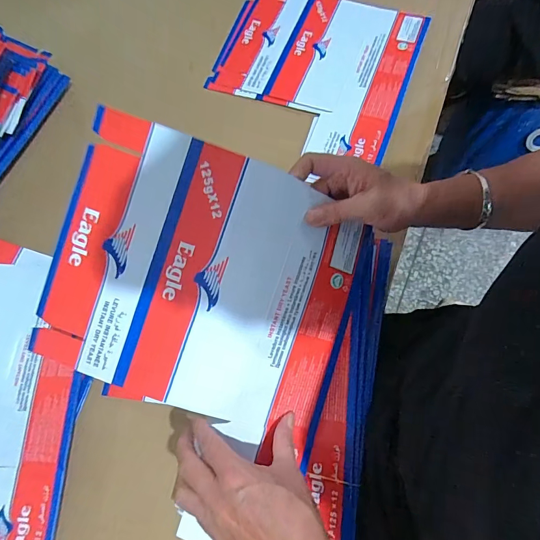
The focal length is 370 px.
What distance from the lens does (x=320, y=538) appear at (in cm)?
26.2

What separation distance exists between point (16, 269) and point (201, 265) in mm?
311

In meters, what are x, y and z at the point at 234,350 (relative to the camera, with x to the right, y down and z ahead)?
(-0.033, 0.075, 0.342)

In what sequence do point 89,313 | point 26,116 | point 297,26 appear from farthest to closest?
point 297,26
point 26,116
point 89,313

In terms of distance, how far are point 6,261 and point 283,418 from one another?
41.5cm

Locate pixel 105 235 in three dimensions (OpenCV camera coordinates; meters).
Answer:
(-0.149, -0.031, 0.333)

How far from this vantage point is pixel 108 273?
33.2cm

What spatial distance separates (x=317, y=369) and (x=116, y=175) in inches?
10.38

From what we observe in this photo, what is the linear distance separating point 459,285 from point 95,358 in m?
1.184

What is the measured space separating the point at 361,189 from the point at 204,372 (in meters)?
0.223

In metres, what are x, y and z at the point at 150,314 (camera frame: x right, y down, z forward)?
(-0.109, 0.041, 0.334)

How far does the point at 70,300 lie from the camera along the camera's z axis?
33.7 centimetres

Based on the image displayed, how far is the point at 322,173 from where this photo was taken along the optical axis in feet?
1.133

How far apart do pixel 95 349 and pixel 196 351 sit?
93mm

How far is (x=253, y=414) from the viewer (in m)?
0.351

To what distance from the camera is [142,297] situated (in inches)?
13.05

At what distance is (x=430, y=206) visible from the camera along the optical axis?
1.152 feet

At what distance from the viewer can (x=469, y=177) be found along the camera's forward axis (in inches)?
13.94

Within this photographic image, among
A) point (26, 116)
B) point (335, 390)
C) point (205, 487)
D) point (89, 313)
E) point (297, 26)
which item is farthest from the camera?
point (297, 26)

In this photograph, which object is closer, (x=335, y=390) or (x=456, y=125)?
(x=335, y=390)

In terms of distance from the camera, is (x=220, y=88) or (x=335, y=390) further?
(x=220, y=88)

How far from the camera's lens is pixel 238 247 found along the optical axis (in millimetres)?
332

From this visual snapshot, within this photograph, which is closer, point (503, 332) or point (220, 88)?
point (503, 332)
